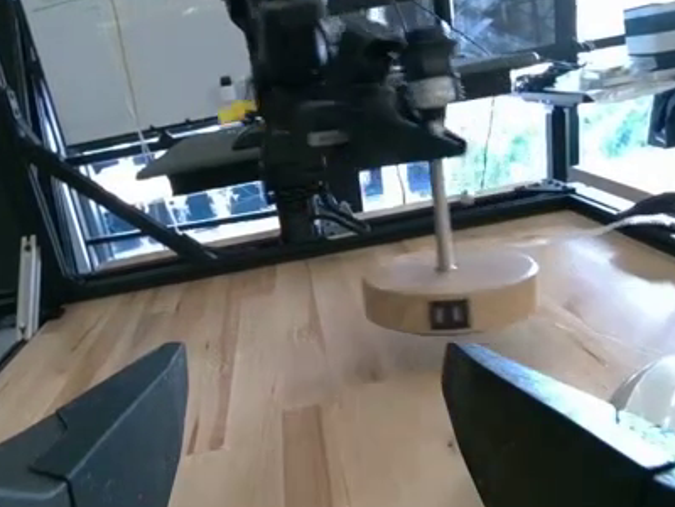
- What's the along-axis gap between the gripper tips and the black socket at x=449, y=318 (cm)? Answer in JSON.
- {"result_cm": 27.3}
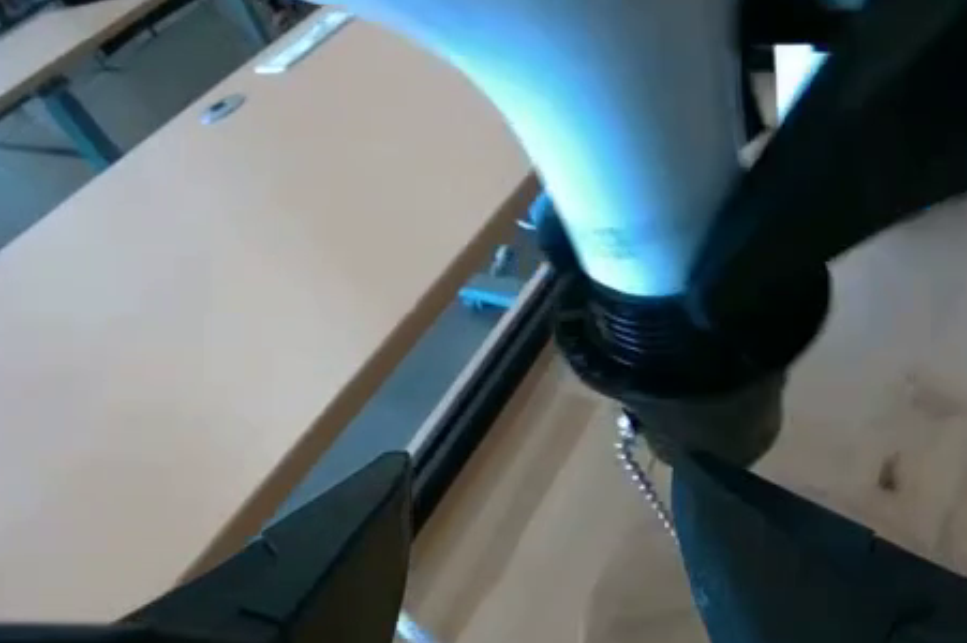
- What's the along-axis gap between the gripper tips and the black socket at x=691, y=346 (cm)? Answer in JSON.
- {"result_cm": 2.7}
